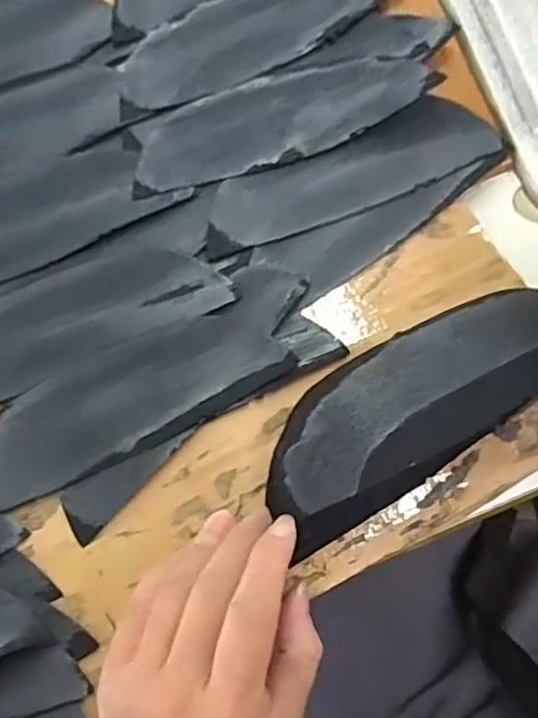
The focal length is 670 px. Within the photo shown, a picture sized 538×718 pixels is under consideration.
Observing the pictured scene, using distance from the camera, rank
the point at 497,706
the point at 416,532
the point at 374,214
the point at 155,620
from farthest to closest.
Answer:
the point at 497,706 > the point at 374,214 > the point at 416,532 > the point at 155,620

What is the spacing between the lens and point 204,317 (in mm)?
315

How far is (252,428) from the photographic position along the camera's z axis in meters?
0.30

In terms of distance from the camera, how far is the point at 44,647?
10.22 inches

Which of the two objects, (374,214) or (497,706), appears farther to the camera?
(497,706)

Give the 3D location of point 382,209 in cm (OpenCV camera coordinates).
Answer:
(5.5, -6.6, 33.7)

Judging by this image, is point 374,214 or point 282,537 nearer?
point 282,537

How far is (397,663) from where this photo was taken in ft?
1.34

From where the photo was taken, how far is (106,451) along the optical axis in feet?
0.96

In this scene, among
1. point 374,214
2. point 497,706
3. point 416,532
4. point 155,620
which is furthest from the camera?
point 497,706

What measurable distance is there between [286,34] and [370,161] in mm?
79

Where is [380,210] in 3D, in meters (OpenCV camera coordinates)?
(0.054, -0.065, 0.337)

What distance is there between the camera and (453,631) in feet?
1.40

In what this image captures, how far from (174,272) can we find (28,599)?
15.8 cm

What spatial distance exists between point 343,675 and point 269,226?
282 millimetres

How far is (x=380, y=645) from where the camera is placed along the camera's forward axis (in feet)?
1.36

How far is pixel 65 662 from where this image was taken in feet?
0.84

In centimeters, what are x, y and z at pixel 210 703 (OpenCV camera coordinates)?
(-2.1, 12.2, 21.6)

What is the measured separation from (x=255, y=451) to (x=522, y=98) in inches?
8.59

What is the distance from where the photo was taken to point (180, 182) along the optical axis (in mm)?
340

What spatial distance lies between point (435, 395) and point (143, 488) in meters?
0.13

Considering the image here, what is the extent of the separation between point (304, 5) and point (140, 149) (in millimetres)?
112

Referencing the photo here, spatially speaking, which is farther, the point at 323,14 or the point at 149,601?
the point at 323,14
